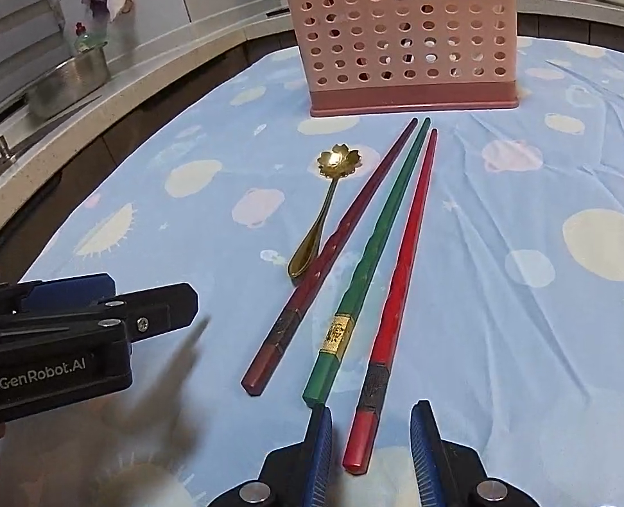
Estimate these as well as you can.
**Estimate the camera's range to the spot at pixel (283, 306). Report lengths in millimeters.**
It's about 176 millimeters away.

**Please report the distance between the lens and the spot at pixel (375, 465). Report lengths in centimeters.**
It's roughly 11.2 centimeters from the lens.

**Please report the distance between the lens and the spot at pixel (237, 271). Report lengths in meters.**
It's roughly 0.203 meters from the lens.

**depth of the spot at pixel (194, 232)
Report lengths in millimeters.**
Maybe 246 millimeters.

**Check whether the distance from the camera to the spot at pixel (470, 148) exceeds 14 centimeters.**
yep

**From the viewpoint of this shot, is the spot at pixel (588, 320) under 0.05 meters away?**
nope

